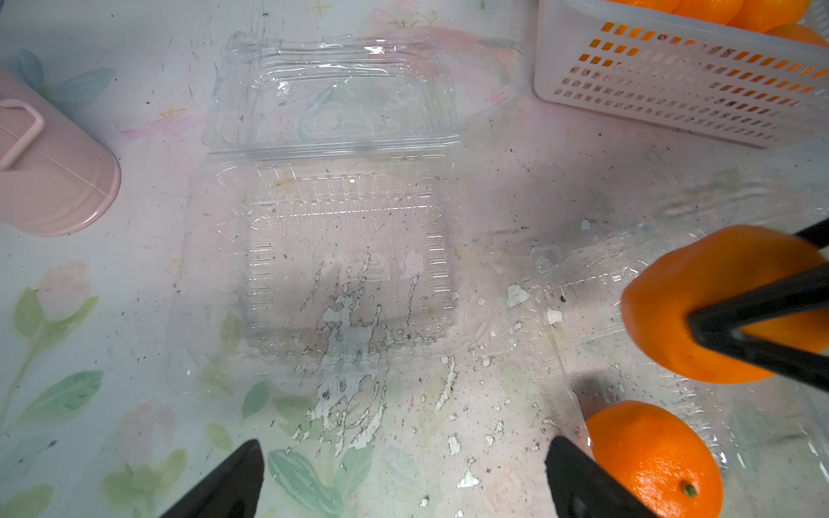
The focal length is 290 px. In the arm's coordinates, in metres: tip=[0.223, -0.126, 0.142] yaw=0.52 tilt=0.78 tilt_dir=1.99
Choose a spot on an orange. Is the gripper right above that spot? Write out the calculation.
Orange: at (649, 450)
Where the gripper would land: (389, 402)
Gap right in the picture ≈ 0.158 m
Gap up in the picture ≈ -0.024 m
Picture right, in the arm's axes = (cos(yaw), sin(yaw)) = (cos(0.52), sin(0.52)) = (0.868, 0.497)
Picture up, in the arm's axes = (-sin(yaw), cos(yaw)) = (-0.497, 0.868)
Move = gap right · picture right + gap up · picture up = 0.158 · (0.868, 0.497) + (-0.024) · (-0.497, 0.868) = (0.149, 0.058) m
Goal = tip + move = (0.223, -0.126) + (0.149, 0.058) = (0.372, -0.068) m
Distance to move = √(0.149² + 0.058²) = 0.160 m
Lined up (within 0.02 m)? 0.160 ≥ 0.02, so no
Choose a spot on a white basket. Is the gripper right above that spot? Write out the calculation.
White basket: at (697, 76)
Where the gripper would land: (389, 402)
Gap right in the picture ≈ 0.259 m
Gap up in the picture ≈ 0.246 m
Picture right, in the arm's axes = (cos(yaw), sin(yaw)) = (cos(0.52), sin(0.52)) = (0.868, 0.497)
Picture up, in the arm's axes = (-sin(yaw), cos(yaw)) = (-0.497, 0.868)
Move = gap right · picture right + gap up · picture up = 0.259 · (0.868, 0.497) + 0.246 · (-0.497, 0.868) = (0.103, 0.342) m
Goal = tip + move = (0.223, -0.126) + (0.103, 0.342) = (0.326, 0.216) m
Distance to move = √(0.103² + 0.342²) = 0.357 m
Lined up (within 0.02 m)? 0.357 ≥ 0.02, so no
